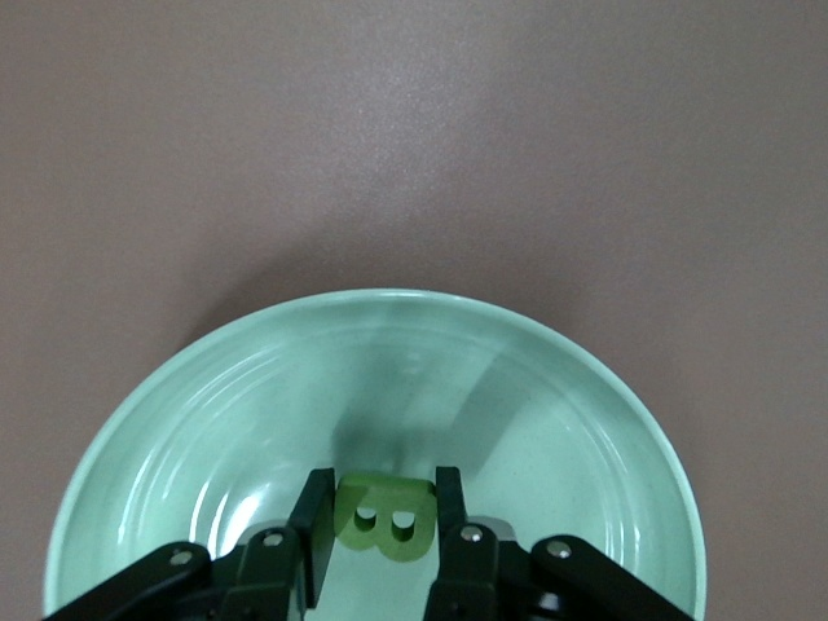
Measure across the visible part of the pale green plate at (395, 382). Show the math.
True size ≈ 16.6 cm
Opposite edges: (88, 450), (674, 455)
Apparent size = sqrt((674 - 88)^2 + (455 - 450)^2) = 586 px
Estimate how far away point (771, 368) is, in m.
0.171
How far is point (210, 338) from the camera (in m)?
0.134
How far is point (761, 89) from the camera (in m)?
0.156
